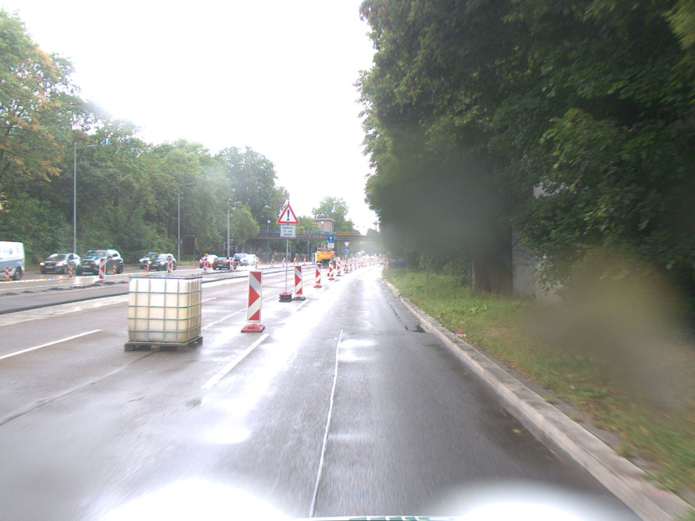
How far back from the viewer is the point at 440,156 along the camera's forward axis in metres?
21.1

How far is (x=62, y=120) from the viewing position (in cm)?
5636

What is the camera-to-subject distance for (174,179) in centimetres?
7572

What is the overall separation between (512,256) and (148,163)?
59641 mm

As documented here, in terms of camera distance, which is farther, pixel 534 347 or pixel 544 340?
pixel 544 340

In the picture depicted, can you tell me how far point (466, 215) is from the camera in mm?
23646

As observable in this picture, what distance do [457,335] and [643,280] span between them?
367 centimetres

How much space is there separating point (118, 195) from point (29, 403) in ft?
191

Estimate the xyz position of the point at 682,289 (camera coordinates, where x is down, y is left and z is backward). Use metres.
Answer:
(0.44, -5.32, -10.98)

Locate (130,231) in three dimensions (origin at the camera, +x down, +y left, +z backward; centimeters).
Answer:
(-293, 2258, -7369)

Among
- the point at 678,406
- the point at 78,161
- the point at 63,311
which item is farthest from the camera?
the point at 78,161

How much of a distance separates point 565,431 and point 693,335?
6.26 m

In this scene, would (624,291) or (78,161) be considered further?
(78,161)

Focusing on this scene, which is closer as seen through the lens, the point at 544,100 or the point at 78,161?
the point at 544,100

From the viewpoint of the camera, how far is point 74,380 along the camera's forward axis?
8898 mm

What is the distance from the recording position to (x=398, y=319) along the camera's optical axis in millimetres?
18397

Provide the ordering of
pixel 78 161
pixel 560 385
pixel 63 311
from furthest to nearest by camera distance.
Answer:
pixel 78 161
pixel 63 311
pixel 560 385

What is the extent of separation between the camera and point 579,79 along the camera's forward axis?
993cm

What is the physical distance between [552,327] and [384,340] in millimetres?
3148

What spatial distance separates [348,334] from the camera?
14837mm

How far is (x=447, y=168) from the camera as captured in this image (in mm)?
20853

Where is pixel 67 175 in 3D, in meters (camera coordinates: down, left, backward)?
(-6.85, 23.51, -59.71)

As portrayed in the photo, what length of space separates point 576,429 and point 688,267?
5448mm
